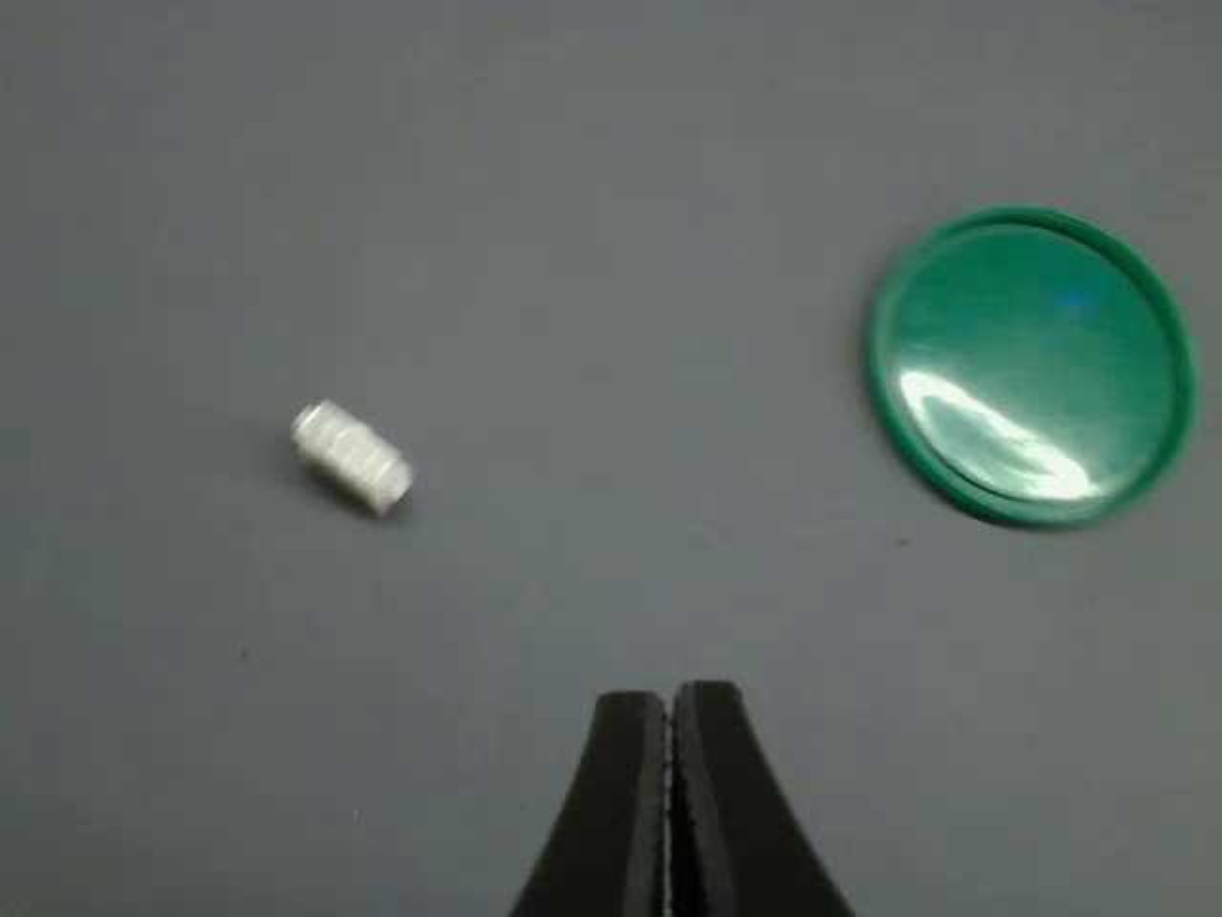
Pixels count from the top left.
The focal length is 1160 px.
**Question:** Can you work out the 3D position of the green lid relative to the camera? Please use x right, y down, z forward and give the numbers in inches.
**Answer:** 4.5, -0.9, 12.3

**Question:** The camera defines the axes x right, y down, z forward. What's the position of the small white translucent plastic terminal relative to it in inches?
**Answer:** -2.6, -0.2, 10.9

